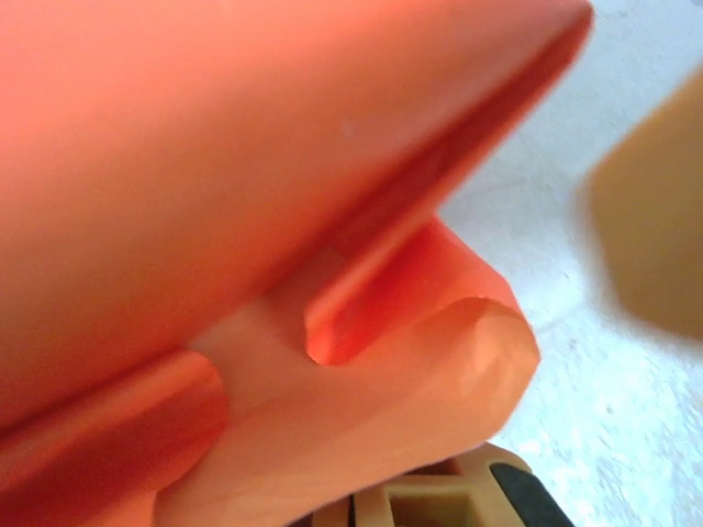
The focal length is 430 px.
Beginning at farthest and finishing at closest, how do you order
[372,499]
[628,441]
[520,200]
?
[520,200] → [628,441] → [372,499]

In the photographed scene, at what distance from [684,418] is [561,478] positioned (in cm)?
4.9

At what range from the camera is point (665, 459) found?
0.122 metres

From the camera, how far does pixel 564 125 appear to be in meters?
0.166

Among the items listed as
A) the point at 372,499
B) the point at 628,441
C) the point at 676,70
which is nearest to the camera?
the point at 372,499

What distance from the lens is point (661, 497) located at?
118 millimetres

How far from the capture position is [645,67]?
0.642ft

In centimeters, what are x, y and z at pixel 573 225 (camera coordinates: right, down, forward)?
(7.9, -1.2, 14.8)

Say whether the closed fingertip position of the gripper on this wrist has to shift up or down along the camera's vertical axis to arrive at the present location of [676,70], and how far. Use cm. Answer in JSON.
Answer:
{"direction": "up", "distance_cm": 12.4}

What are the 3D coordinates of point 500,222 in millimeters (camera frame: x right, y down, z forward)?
(50, -13, 140)

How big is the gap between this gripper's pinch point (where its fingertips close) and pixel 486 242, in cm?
7.3

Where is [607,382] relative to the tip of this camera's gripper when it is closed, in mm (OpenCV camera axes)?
(78, 2, 34)

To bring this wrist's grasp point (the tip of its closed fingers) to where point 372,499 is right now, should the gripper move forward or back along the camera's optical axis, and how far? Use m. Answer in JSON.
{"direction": "back", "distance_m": 0.037}

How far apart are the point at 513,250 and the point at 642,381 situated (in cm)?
5.6

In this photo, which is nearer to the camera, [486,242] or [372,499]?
[372,499]

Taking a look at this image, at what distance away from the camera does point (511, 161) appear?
0.152 m

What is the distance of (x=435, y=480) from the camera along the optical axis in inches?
2.34

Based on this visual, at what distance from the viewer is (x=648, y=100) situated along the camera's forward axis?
0.612 ft

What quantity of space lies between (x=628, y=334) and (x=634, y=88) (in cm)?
11.8

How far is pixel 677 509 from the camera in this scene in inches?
4.63

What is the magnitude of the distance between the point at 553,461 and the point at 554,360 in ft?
0.091

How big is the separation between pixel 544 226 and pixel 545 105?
0.056 m

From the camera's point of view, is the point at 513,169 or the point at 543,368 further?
the point at 513,169

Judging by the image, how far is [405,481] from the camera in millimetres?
60

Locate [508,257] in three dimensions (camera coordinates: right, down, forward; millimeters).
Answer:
(51, -1, 136)

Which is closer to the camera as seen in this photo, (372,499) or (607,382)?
(372,499)
